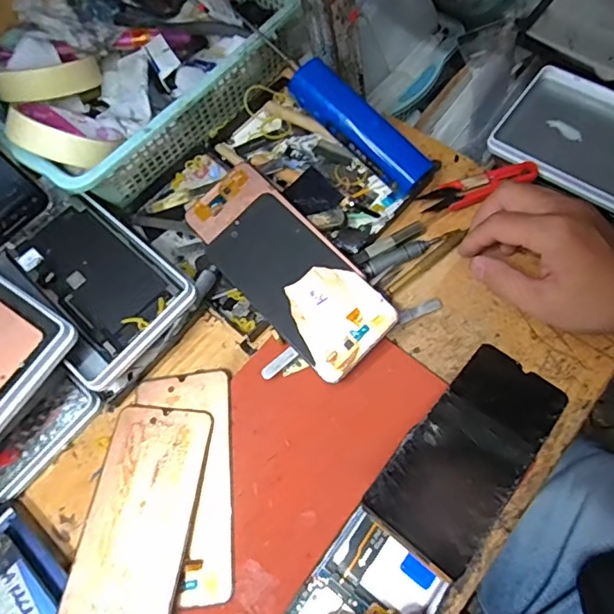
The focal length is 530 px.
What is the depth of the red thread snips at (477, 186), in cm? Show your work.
Endpoints: (424, 209), (537, 169)
Physical span: about 9.9 cm
Apparent span = sqrt((537 - 424)^2 + (209 - 169)^2) = 120 px
Depth = focal length * physical span / apparent span = 530 * 9.9 / 120 = 43.7 cm
